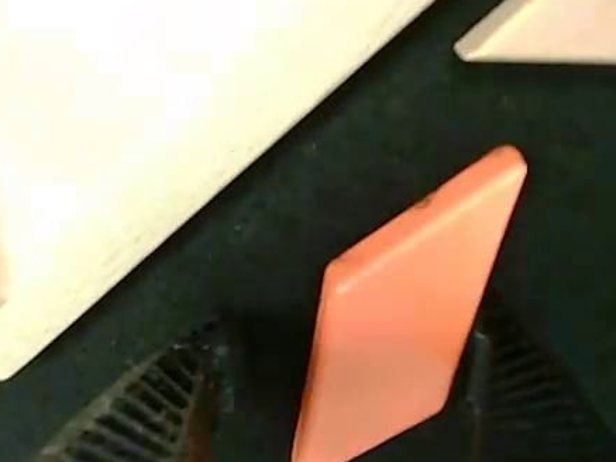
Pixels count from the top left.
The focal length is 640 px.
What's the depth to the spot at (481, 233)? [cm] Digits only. 10.3
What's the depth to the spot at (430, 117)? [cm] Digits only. 10.0
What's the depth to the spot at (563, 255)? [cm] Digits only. 11.1
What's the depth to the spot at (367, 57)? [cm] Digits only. 9.3
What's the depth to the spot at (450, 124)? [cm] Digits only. 10.1
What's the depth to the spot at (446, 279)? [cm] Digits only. 10.6
